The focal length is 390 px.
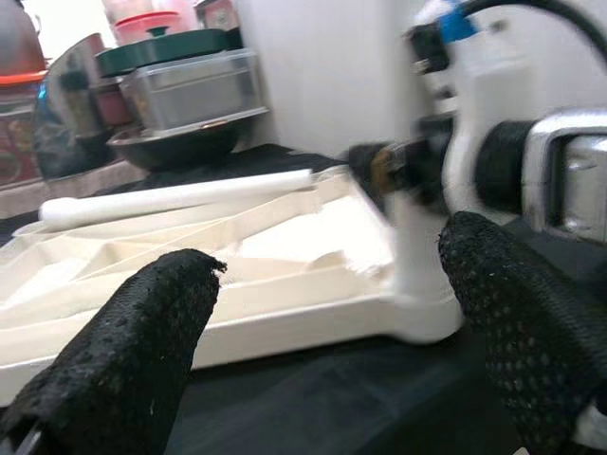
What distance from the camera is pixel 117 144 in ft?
2.78

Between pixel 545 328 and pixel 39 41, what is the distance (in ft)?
4.36

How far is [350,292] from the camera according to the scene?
11.15 inches

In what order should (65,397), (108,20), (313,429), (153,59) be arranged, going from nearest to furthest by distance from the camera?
1. (65,397)
2. (313,429)
3. (153,59)
4. (108,20)

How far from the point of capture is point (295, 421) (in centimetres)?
22.5

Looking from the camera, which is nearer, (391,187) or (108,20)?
(391,187)

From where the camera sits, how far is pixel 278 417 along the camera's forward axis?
9.01 inches

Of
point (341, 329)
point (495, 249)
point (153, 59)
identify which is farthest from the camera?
point (153, 59)

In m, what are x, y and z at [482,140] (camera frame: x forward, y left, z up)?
(0.179, -0.081, 0.040)

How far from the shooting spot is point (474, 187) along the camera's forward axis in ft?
0.59

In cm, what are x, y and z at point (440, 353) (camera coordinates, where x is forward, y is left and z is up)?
(25.5, -8.8, -8.4)

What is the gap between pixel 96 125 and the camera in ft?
3.46

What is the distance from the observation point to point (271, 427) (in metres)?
0.22

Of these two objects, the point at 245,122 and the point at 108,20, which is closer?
the point at 245,122

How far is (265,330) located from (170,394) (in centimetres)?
19.9

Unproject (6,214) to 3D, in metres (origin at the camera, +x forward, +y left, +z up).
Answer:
(0.964, 0.756, 0.029)

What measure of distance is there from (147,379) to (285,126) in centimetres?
81.3

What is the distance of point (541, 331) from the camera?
0.06 meters

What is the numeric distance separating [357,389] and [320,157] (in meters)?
0.55

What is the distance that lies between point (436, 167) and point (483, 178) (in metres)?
0.03

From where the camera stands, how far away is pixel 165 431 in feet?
0.23

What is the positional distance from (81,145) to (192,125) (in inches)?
16.36

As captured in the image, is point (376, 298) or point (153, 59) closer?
point (376, 298)
